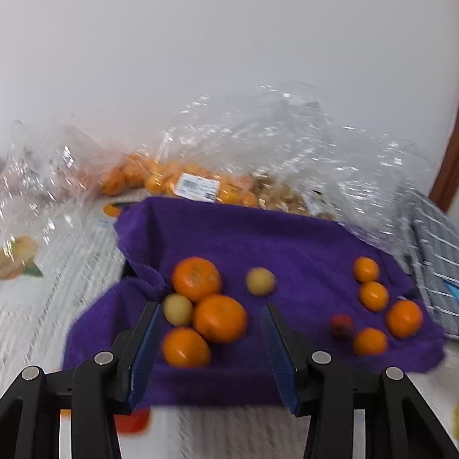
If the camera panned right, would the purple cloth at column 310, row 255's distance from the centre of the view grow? No.
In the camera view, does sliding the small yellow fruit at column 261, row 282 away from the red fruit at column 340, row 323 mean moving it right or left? Left.
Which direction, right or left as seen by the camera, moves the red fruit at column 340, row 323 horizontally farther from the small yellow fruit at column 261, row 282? Right.
